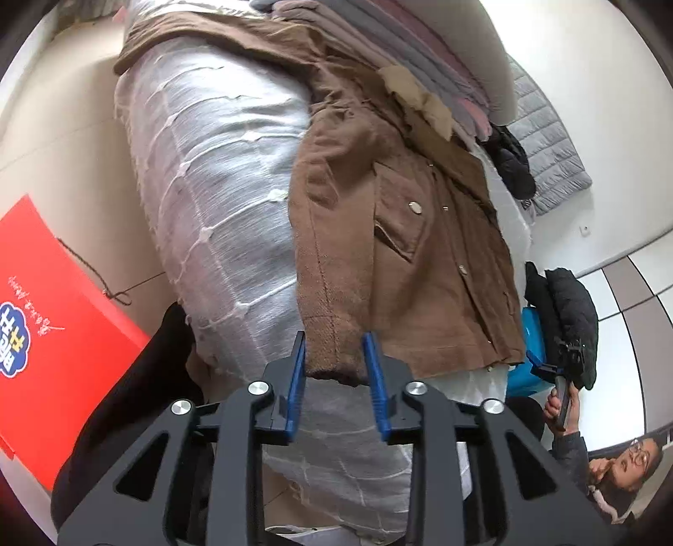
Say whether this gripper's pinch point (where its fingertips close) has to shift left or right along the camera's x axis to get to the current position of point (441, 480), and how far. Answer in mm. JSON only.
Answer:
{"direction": "right", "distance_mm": 25}

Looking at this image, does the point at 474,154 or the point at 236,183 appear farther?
the point at 474,154

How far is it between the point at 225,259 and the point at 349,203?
0.115 metres

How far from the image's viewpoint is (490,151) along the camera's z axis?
1182mm

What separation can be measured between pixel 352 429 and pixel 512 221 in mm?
1071

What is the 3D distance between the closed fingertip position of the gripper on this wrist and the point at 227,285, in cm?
10.2

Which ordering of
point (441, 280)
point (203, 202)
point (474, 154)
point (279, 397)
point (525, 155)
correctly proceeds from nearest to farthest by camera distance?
point (279, 397), point (203, 202), point (441, 280), point (474, 154), point (525, 155)

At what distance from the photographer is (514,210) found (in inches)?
40.10

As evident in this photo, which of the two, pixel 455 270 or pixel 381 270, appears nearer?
pixel 381 270

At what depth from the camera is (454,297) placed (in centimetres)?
29.0

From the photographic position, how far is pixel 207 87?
21.3 centimetres

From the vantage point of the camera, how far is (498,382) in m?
0.347

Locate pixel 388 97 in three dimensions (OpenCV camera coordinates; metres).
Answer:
(0.125, -0.416, 0.481)

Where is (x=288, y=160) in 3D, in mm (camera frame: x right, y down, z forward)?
(-44, -117, 235)

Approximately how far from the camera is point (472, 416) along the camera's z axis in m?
0.067

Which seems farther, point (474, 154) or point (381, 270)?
point (474, 154)

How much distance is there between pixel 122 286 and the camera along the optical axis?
1.278ft

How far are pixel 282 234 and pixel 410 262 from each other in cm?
12.7

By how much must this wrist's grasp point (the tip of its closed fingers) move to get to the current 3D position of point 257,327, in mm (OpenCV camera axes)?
(-56, 1, 53)

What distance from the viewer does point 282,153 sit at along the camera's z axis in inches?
9.18

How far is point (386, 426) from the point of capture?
0.067 meters

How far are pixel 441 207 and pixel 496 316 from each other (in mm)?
200

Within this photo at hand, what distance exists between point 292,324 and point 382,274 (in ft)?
0.291

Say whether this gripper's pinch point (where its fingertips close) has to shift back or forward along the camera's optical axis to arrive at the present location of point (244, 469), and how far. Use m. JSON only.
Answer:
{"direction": "back", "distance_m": 0.084}

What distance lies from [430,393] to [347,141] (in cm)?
25.3

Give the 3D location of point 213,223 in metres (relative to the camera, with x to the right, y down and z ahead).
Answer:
(-0.097, -0.044, 0.189)

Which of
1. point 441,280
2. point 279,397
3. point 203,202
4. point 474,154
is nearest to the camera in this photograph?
point 279,397
